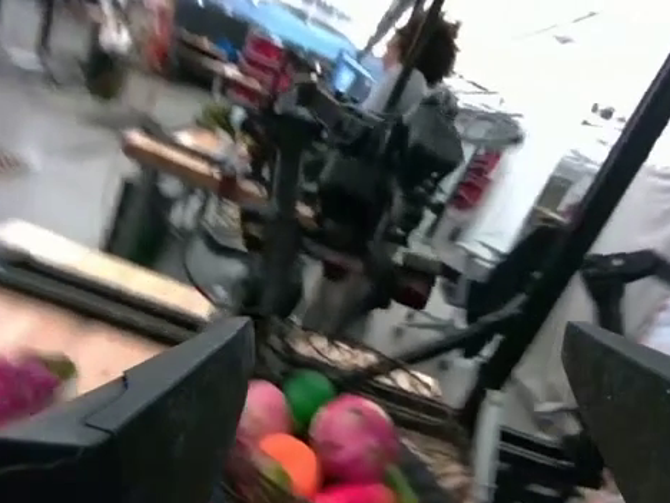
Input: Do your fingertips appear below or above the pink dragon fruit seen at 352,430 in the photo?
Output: above
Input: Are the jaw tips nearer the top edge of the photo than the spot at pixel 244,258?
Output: no
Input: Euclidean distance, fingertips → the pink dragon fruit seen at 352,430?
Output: 388mm
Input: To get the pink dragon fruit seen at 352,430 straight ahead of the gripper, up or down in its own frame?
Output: down
